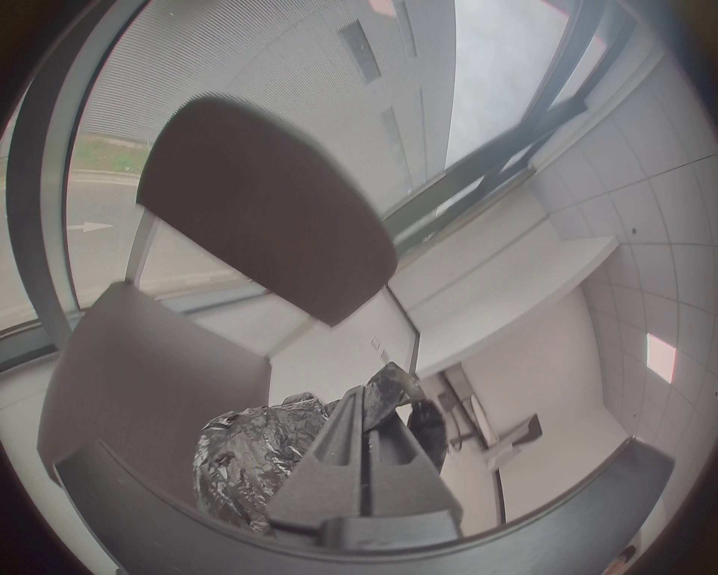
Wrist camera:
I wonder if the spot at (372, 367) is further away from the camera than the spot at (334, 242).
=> Yep.
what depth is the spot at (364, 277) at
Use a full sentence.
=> Along the camera's viewing axis, the spot at (364, 277) is 31.1 cm out.
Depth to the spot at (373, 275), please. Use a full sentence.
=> From the viewpoint of this photo, the spot at (373, 275) is 31.6 cm away.
